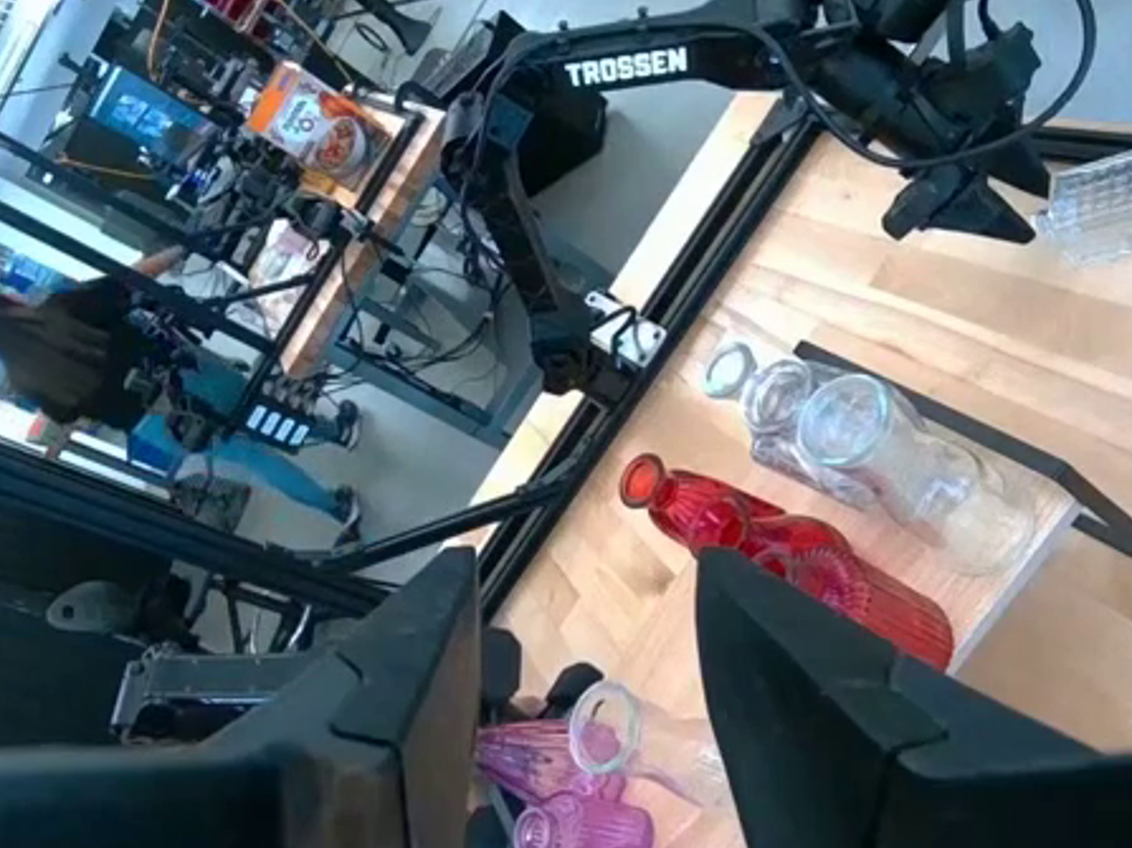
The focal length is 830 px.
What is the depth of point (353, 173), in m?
2.157
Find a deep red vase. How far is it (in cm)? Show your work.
Pixel: (710, 512)
Edge pixels: (623, 473), (950, 628)
Size in the image = √((950 − 623)² + (628 − 473)²) = 362 px
Actual size ≈ 19.9 cm
Distance from the camera = focal length × actual size / size in the image = 830 × 19.9 / 362 = 45.6 cm
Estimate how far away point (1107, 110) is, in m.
1.603
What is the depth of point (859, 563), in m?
0.424
